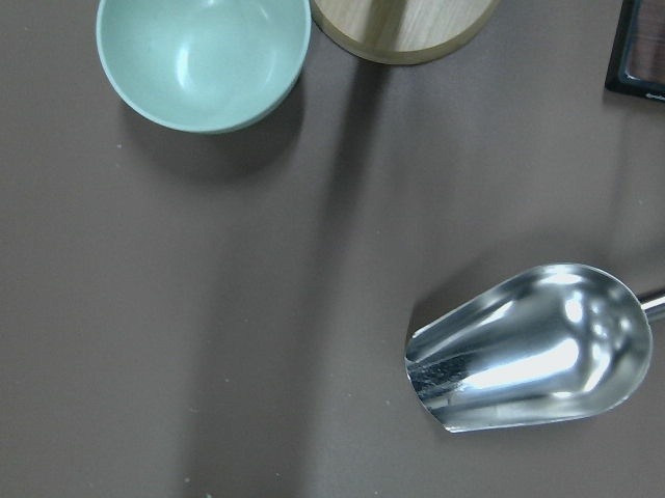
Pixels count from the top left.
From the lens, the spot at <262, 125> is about 13.7 inches away.
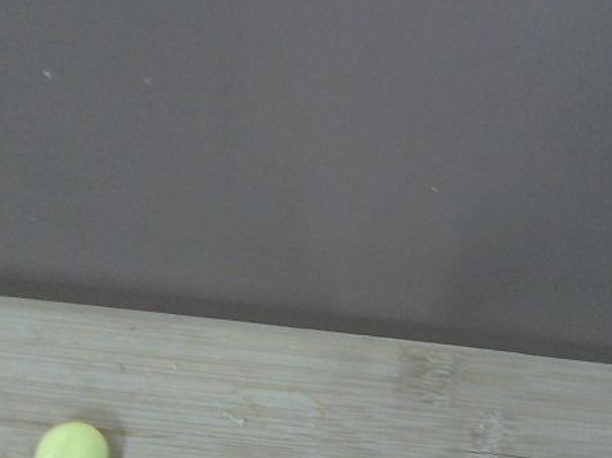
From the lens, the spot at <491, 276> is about 9.1 inches away.
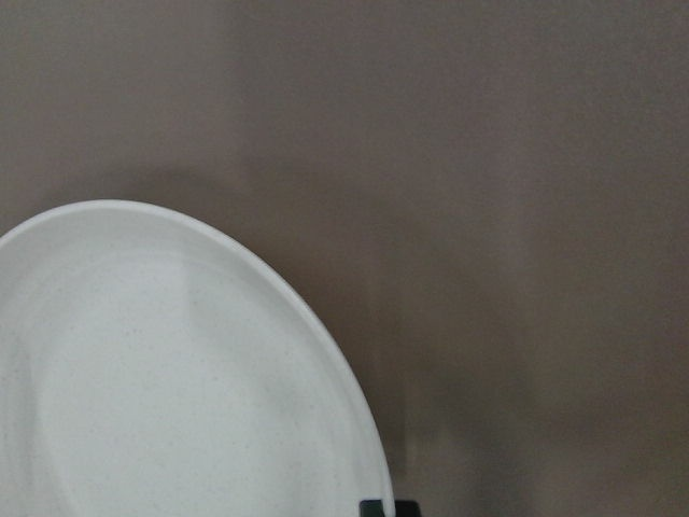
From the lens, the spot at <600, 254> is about 5.5 inches away.
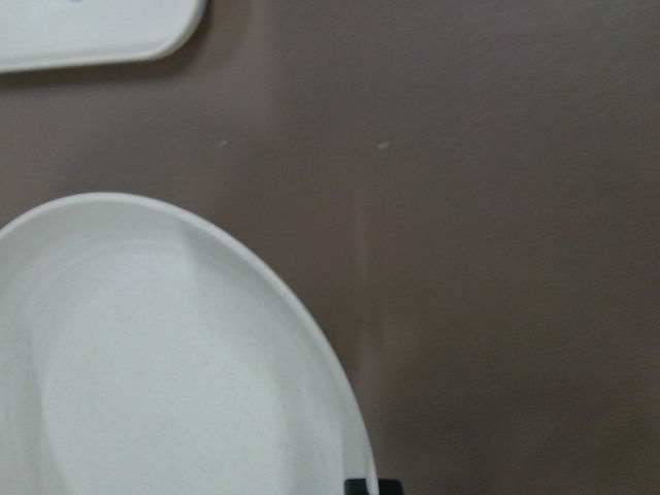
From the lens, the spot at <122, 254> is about 7.4 inches away.
